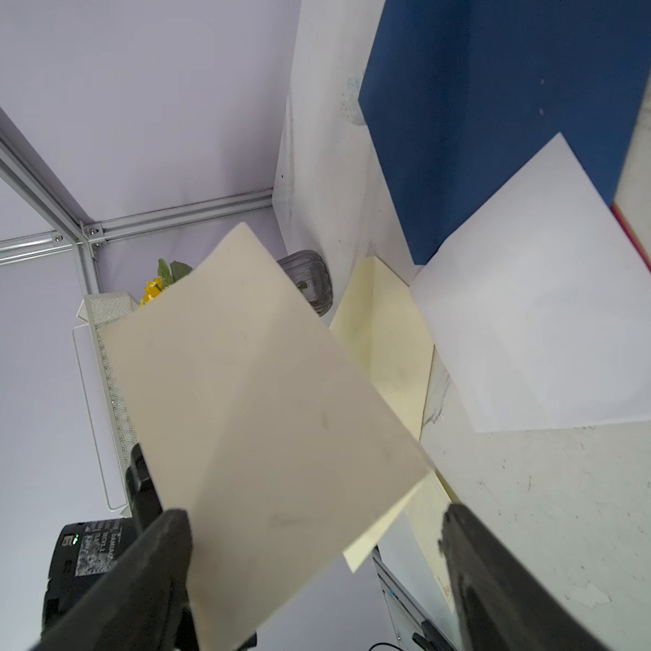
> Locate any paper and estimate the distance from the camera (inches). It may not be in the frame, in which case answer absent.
x=259, y=405, 4.9 inches
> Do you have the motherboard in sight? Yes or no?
no
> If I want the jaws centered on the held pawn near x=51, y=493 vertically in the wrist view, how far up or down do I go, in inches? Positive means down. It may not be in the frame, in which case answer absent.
absent
